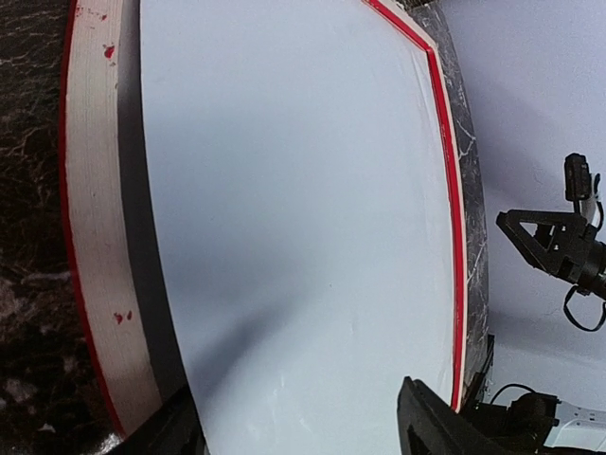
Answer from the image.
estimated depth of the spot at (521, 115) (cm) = 46.3
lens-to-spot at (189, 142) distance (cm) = 10.8
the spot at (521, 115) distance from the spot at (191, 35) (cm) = 58.6
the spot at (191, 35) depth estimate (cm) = 10.7
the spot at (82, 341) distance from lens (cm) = 8.4
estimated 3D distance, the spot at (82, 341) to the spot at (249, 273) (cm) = 6.7
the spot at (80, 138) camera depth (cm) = 7.0
